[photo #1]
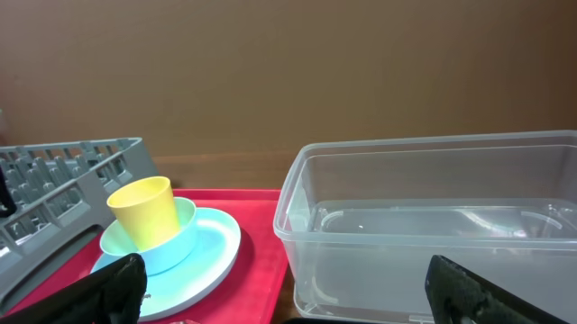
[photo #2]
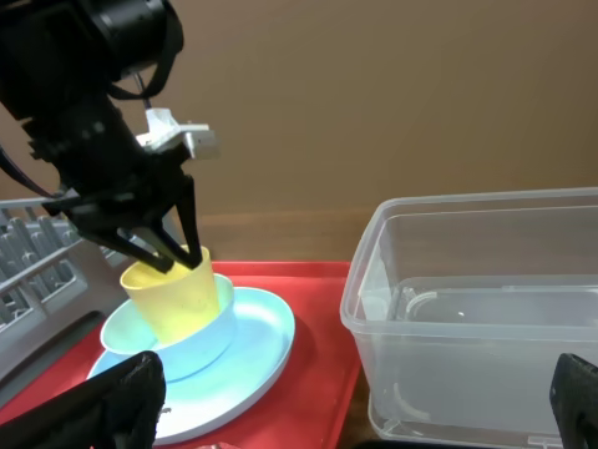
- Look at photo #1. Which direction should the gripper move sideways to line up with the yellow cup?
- left
